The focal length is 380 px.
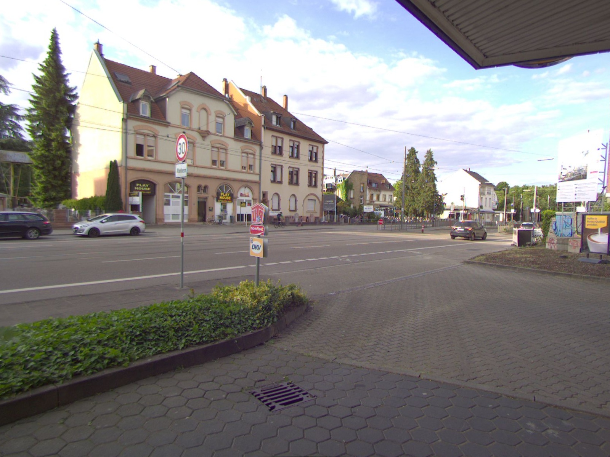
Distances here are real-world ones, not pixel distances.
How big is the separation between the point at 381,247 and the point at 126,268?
12439 millimetres

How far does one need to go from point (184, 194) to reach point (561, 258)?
32.9 m

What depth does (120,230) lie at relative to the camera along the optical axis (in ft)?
83.5

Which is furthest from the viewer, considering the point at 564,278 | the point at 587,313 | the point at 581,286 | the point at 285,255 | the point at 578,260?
the point at 285,255

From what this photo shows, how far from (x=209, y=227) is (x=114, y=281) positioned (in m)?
23.8

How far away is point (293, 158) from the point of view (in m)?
49.2

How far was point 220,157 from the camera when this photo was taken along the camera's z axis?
40.7 meters

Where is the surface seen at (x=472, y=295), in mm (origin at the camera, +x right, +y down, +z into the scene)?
(3518, 1347, 7855)

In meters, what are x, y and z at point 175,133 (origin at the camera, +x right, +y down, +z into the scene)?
(-2.86, -2.03, 8.37)

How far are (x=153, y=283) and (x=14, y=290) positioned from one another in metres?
2.75

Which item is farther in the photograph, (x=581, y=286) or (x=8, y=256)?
(x=8, y=256)

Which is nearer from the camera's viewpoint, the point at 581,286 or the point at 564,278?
the point at 581,286

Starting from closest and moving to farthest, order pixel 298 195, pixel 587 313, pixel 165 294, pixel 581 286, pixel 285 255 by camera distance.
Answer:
pixel 587 313 → pixel 165 294 → pixel 581 286 → pixel 285 255 → pixel 298 195

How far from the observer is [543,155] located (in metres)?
45.1

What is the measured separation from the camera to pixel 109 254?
13619mm

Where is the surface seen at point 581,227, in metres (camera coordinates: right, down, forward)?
(9.20, -0.02, 12.44)

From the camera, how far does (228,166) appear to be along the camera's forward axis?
41157 mm

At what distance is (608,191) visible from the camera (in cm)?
3290

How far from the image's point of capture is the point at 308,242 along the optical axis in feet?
67.3

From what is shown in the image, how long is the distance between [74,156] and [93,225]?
20027 mm

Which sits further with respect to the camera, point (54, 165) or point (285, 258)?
point (54, 165)

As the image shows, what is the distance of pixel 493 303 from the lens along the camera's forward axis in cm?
700

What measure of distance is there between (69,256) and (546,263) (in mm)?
15155
